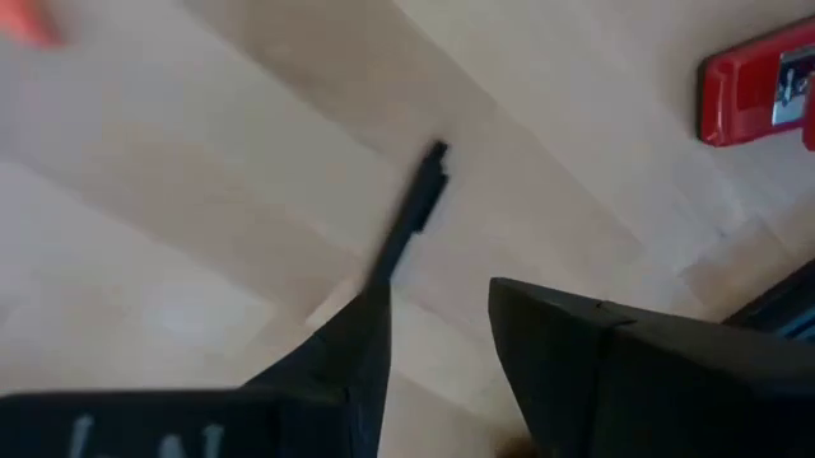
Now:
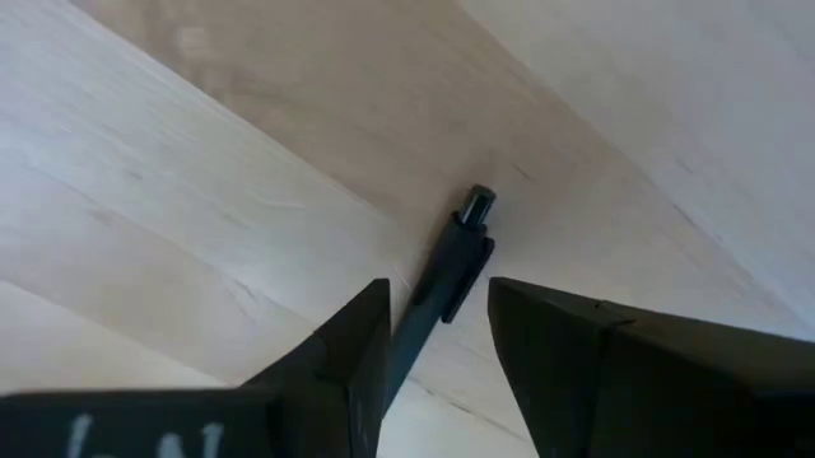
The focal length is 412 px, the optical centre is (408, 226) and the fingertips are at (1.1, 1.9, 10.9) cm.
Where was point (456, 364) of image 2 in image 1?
[424, 270]
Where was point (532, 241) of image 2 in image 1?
[472, 175]
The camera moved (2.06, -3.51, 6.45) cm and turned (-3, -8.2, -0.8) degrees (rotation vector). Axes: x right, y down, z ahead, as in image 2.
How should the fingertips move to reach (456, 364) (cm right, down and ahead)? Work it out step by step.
Match in image 1: (424, 270)
Lens distortion: small
Corrected for the turn = (424, 270) rotated by (3, 8.2, 0.8) degrees = (483, 249)
Shift in y = 249 - 364 = -115 px
Pixels from centre = 249 - 226 = 23 px
Depth = (focal length × move down - pixels from centre × move ahead) / shift = (412 × (-3.51) - 23 × 6.45) / (-115) = (-1446.12 - 148.35) / (-115) = -1594.47 / (-115) = 13.9 cm
Right of the camera = (x - centre x) × depth / focal length = (456 - 408) × 13.9 / 412 = 1.6 cm
Down from the camera = (y - centre y) × depth / focal length = (364 - 226) × 13.9 / 412 = 4.7 cm
From the fingertips = (right, down, depth) - fingertips = (1.6, 4.7, 13.9) - (1.1, 1.9, 10.9) = (0.5, 2.8, 3.0) cm
Between the fingers? no
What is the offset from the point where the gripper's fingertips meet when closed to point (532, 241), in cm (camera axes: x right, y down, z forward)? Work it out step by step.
Match in image 1: (472, 175)
Lens distortion: small
Corrected for the turn = (472, 175) rotated by (3, 8.2, 0.8) degrees = (536, 152)
Shift in y = 152 - 241 = -89 px
Pixels from centre = 152 - 226 = -74 px
Depth = (focal length × move down - pixels from centre × move ahead) / shift = (412 × (-3.51) - (-74) × 6.45) / (-89) = (-1446.12 - (-477.3)) / (-89) = -968.82 / (-89) = 10.9 cm
Right of the camera = (x - centre x) × depth / focal length = (532 - 408) × 10.9 / 412 = 3.3 cm
Down from the camera = (y - centre y) × depth / focal length = (241 - 226) × 10.9 / 412 = 0.4 cm
From the fingertips = (right, down, depth) - fingertips = (3.3, 0.4, 10.9) - (1.1, 1.9, 10.9) = (2.2, -1.5, 0.0) cm
Between the fingers? maybe
